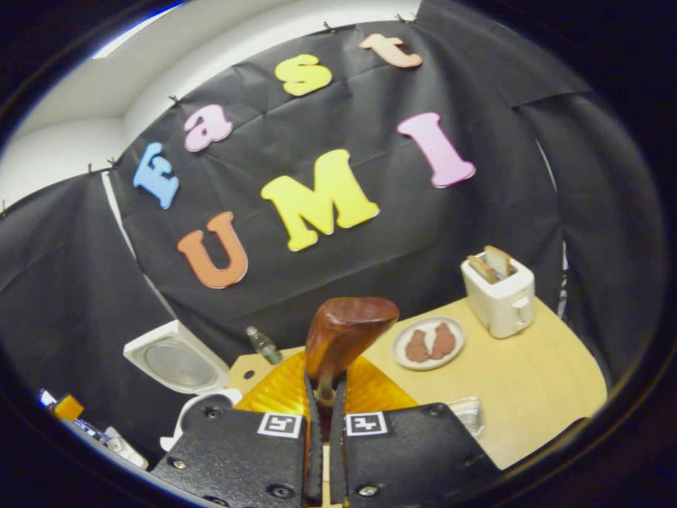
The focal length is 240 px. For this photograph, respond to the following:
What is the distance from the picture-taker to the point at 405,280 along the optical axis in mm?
778

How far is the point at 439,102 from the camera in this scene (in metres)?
0.571

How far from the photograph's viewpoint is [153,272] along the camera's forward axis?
754 mm

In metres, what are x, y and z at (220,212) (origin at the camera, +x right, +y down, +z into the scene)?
(-0.449, -0.183, 0.789)

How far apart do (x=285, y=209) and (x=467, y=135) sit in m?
0.724

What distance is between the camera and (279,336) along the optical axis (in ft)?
2.938

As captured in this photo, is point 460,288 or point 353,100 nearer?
point 353,100

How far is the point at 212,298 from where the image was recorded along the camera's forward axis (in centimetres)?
83.7

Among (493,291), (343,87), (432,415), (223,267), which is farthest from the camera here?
(223,267)

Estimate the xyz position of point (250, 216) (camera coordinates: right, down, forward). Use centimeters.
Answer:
(-32.1, -15.9, 79.5)

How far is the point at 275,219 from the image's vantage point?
31.16 inches

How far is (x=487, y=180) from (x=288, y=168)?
2.288 ft

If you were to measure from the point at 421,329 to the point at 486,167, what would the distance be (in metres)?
0.645

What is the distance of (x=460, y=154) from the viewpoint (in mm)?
627

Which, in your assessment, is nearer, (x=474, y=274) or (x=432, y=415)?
(x=432, y=415)

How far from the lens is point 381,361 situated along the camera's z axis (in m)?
0.563

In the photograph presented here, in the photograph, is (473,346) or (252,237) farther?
(252,237)

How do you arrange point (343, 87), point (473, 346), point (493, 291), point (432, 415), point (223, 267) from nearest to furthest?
point (432, 415) < point (493, 291) < point (473, 346) < point (343, 87) < point (223, 267)

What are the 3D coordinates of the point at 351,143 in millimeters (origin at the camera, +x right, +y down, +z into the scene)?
(51, -417, 690)

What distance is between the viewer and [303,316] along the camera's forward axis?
862 mm

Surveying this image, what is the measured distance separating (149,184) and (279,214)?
62.0cm

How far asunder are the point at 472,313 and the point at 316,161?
0.733m

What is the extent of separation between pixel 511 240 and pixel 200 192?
120.6cm
